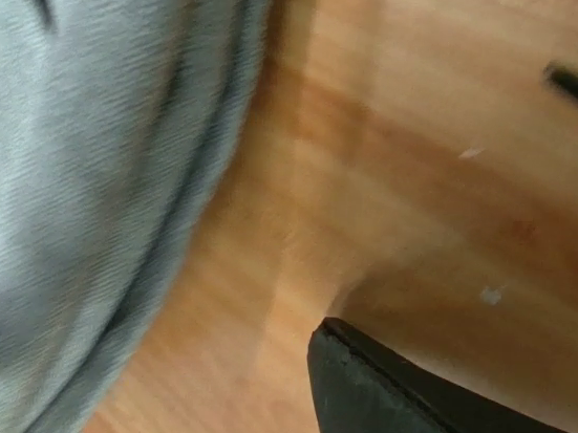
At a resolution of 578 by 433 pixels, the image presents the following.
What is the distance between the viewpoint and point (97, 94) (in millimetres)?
122

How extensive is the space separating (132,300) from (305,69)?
0.07 meters

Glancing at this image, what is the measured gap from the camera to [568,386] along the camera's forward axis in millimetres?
123

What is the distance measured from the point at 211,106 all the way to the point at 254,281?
53mm

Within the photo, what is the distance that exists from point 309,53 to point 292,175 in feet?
0.09

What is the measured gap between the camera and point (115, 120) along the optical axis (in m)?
0.12

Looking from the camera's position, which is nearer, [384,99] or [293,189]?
[384,99]

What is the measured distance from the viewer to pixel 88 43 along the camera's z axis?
0.12 m

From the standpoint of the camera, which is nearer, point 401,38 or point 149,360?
point 401,38

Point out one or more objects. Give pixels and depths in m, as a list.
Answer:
- napkin (89, 111): 0.124 m

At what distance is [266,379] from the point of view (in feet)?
0.62

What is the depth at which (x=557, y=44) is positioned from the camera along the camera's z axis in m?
0.10

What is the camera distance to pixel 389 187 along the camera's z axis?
12.9 cm

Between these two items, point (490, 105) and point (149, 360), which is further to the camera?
point (149, 360)

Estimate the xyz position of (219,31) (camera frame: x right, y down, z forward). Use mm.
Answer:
(-13, -33, 124)

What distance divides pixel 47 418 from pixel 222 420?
0.07 metres

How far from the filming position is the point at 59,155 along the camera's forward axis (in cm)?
12.7

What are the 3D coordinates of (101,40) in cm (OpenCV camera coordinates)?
(-3.4, -3.2, 11.9)
